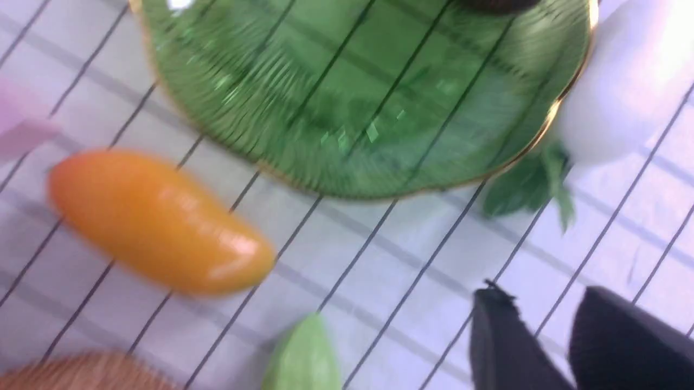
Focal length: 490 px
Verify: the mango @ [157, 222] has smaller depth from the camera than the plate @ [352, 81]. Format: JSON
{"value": true}
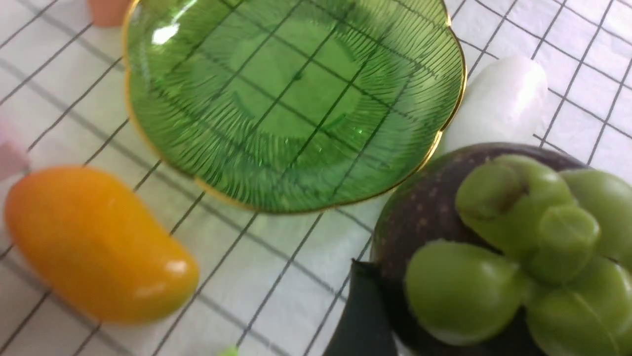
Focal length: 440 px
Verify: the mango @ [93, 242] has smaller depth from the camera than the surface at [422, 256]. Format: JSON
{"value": false}
